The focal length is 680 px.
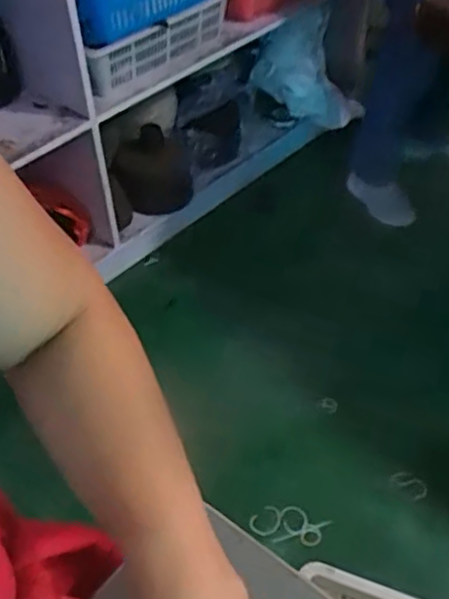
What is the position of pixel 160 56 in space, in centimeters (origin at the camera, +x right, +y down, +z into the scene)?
(-16.7, -63.1, 173.6)

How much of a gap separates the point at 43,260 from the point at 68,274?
1.7 cm

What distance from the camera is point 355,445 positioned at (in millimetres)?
1504

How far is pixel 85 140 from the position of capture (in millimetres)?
1650

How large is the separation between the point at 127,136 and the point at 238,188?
0.45 metres

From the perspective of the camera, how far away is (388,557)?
132.8 centimetres

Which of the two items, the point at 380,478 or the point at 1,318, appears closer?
the point at 1,318

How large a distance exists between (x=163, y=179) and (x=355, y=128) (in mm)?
723

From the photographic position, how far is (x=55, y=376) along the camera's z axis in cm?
37.7

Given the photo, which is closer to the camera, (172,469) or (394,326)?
(172,469)

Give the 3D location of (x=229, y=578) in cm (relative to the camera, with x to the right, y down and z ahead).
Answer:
(0.2, 14.4, 35.8)

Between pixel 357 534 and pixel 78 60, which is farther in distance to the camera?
pixel 78 60

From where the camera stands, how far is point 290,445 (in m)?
1.49

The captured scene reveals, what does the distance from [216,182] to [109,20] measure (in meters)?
0.70

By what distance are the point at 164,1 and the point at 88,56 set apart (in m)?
0.25

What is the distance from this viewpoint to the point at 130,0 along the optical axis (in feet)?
5.29

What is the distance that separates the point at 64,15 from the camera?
1.43m

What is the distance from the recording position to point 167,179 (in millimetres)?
2019

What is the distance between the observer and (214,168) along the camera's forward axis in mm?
2097

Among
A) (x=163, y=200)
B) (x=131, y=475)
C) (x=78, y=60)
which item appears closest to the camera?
(x=131, y=475)

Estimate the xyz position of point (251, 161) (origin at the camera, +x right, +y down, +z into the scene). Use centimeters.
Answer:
(9.0, -46.1, 226.2)

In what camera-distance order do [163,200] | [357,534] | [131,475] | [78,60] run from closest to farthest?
[131,475] → [357,534] → [78,60] → [163,200]

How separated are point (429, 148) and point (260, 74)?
58.8 cm
